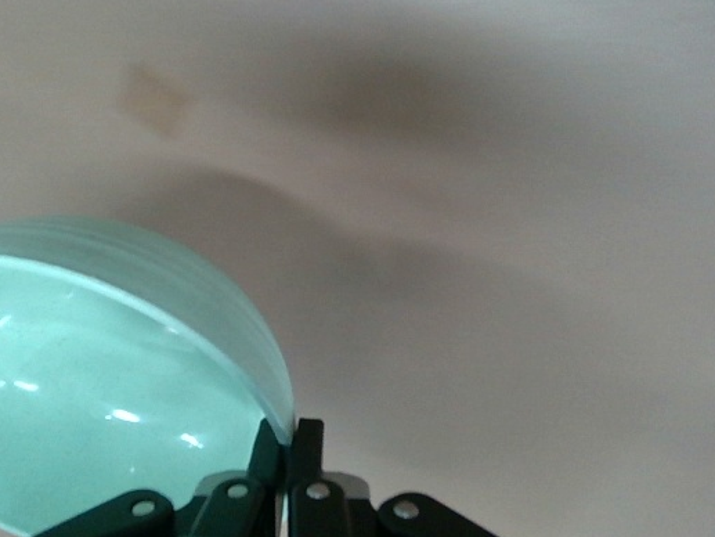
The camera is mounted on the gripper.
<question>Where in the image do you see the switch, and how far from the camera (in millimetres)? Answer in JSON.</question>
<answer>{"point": null, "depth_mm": null}</answer>
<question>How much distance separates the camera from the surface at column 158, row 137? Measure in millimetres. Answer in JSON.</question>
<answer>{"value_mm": 235}</answer>
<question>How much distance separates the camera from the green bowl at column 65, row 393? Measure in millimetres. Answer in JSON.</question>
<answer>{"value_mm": 184}</answer>
